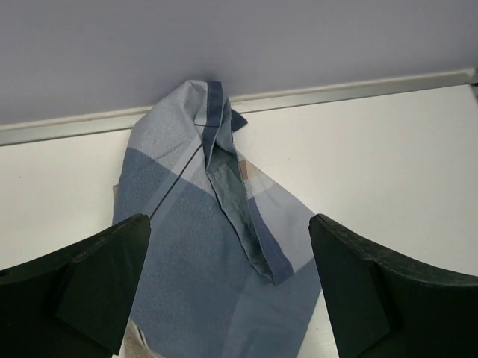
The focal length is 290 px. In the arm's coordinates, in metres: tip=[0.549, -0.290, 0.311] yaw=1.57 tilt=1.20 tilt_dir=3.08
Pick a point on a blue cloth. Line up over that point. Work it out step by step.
Blue cloth: pixel (229, 285)
Spot straight below the gripper: (206, 252)
Offset right in the picture ≈ 0.033 m
Offset up in the picture ≈ -0.044 m
Picture right, in the arm's axes = (cos(yaw), sin(yaw)) = (cos(1.57), sin(1.57)) = (0.001, 1.000)
Picture up, in the arm's axes = (-sin(yaw), cos(yaw)) = (-1.000, 0.001)
Move = offset right · picture right + offset up · picture up = 0.033 · (0.001, 1.000) + (-0.044) · (-1.000, 0.001) = (0.044, 0.033) m
New position = tip + move = (0.549, -0.290) + (0.044, 0.033) = (0.593, -0.257) m
Length of the move = √(0.044² + 0.033²) = 0.055 m
Lined up to begin with (within 0.02 m)? 0.055 ≥ 0.02, so no
